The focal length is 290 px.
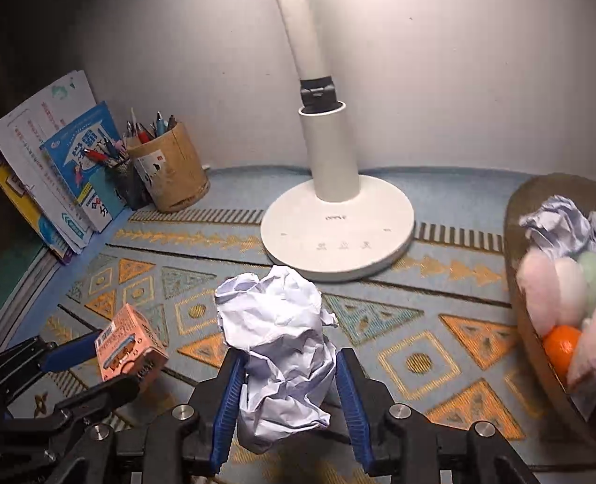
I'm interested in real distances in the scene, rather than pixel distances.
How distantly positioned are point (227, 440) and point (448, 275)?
217 mm

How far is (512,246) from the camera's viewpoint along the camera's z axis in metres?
0.144

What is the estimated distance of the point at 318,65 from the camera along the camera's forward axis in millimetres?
222

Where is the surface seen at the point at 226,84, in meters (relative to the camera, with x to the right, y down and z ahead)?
(-0.092, -0.213, 0.337)

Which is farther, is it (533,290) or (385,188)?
(385,188)

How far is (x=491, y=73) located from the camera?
0.686ft

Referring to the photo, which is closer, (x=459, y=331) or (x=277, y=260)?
(x=459, y=331)

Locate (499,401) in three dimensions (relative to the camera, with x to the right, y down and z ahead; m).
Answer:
(0.137, 0.099, 0.136)

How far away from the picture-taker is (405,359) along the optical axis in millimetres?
180

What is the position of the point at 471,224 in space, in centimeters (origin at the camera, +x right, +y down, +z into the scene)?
(17.8, -2.4, 26.0)

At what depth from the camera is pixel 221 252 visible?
313 mm

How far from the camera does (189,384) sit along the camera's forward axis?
7.82 inches

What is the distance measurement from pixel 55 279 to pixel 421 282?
1.872 ft

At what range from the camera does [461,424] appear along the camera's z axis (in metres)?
0.134

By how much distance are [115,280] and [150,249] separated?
6.5cm

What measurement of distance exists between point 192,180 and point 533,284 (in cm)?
41.3

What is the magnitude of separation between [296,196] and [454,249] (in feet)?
0.583

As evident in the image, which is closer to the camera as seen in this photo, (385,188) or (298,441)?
(298,441)

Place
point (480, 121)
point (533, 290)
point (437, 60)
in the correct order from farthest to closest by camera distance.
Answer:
1. point (480, 121)
2. point (437, 60)
3. point (533, 290)

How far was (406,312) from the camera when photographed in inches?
8.16

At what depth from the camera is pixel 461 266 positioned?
0.225m

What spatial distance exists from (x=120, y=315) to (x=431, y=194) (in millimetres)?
323

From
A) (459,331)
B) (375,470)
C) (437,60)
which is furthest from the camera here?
(437,60)
